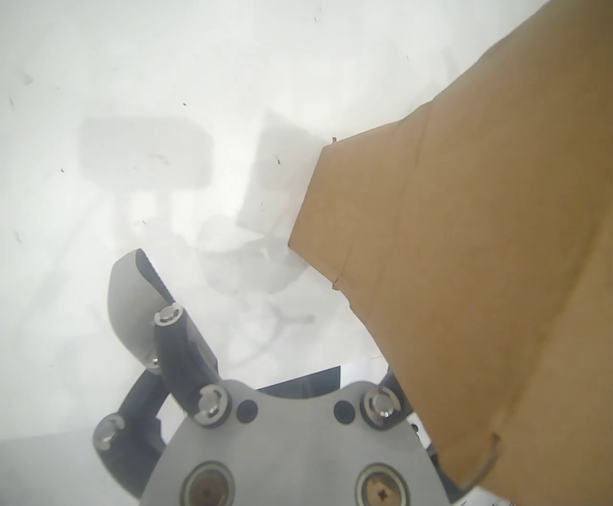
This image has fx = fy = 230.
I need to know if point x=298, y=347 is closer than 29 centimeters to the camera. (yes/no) yes
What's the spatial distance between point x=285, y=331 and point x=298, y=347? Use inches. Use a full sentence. The estimated distance from point x=298, y=347 to point x=285, y=331 is 0.9 inches.
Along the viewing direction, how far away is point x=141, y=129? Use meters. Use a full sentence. From the lens, point x=141, y=129 is about 0.129 meters away.
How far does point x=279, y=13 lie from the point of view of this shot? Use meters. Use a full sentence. Point x=279, y=13 has a depth from the camera of 0.134 meters.
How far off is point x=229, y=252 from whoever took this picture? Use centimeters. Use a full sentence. Point x=229, y=252 lies at roughly 16.5 centimeters from the camera.
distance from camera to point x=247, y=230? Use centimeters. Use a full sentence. Relative to the camera, point x=247, y=230 sits at a depth of 16.5 centimeters.
